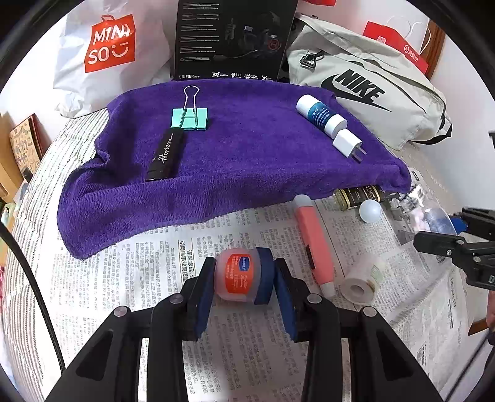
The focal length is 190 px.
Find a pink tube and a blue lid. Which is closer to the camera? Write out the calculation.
Pink tube: at (306, 214), depth ≈ 14.9 cm
Blue lid: at (265, 288), depth ≈ 10.4 cm
Depths: 10.4 < 14.9
Answer: blue lid
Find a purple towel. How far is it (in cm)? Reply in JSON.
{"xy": [258, 154], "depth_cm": 18.8}
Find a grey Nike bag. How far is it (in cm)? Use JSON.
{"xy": [372, 79], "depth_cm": 22.6}
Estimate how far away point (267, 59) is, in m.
0.28
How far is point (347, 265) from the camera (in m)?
0.14
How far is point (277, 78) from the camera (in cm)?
32.3
